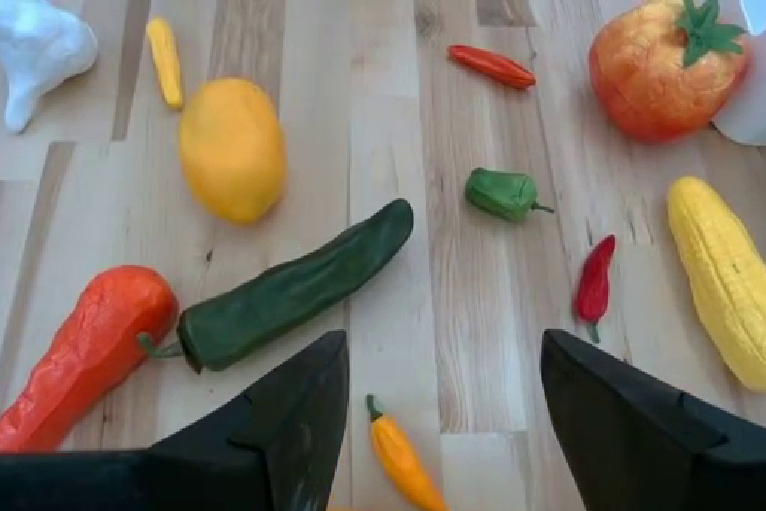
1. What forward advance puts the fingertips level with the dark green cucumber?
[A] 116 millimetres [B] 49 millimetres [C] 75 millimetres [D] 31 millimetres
A
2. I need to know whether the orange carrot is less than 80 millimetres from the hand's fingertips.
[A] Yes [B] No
B
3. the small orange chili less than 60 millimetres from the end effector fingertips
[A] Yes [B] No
B
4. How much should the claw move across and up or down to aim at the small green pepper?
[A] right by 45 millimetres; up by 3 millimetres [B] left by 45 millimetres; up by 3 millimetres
A
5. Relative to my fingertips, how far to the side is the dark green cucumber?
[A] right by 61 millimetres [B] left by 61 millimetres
B
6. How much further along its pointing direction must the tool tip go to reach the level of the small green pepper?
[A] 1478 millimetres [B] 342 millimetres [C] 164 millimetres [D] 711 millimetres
C
